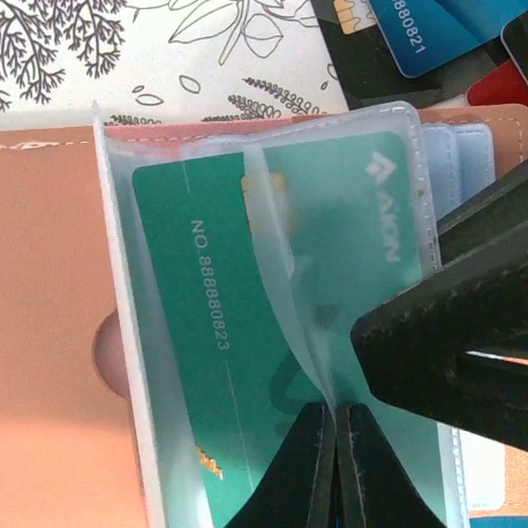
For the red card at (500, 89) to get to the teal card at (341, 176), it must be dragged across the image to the left.
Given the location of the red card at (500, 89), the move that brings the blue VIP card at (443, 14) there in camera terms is 1.5 cm right, 1.7 cm down and 0.4 cm forward.
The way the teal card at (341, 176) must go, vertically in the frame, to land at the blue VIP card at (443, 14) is up.
